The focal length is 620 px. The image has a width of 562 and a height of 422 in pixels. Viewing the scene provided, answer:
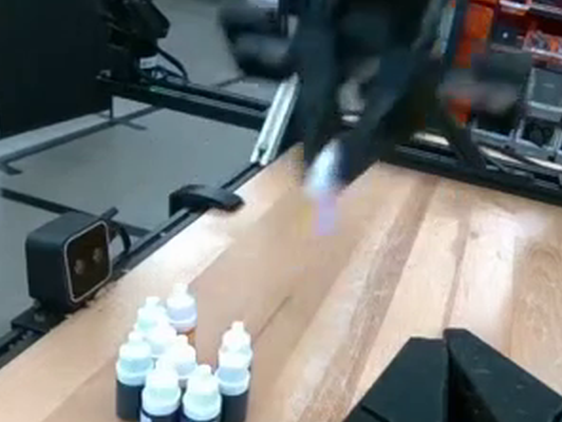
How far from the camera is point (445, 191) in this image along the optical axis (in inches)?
27.26

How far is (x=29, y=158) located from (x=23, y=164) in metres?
0.06

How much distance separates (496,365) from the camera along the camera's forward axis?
0.08 meters

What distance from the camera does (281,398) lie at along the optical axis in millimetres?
352

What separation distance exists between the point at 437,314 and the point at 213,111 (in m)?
0.47

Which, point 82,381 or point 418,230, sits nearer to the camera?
point 82,381

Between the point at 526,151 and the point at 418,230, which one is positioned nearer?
the point at 418,230

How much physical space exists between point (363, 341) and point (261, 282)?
0.10m

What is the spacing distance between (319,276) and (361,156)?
16.6 cm

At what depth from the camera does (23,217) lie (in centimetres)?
223.8

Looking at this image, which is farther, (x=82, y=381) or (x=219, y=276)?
(x=219, y=276)

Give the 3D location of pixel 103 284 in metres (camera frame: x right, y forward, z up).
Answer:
(-0.114, 0.428, -0.049)

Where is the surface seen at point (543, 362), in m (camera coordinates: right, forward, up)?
(0.184, 0.405, -0.106)

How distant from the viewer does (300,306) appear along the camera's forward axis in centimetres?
44.3

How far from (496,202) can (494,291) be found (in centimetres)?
21.4

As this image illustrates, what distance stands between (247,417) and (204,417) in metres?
0.04

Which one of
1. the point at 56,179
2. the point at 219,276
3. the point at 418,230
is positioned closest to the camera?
the point at 219,276

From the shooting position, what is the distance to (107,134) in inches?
122.28

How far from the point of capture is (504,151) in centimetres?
77.3

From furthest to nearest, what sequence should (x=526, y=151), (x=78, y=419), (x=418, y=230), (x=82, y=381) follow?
(x=526, y=151)
(x=418, y=230)
(x=82, y=381)
(x=78, y=419)

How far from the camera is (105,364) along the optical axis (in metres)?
0.37

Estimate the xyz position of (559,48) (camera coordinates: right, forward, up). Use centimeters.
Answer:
(108.0, 229.8, 63.6)

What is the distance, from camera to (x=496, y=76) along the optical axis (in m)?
0.31
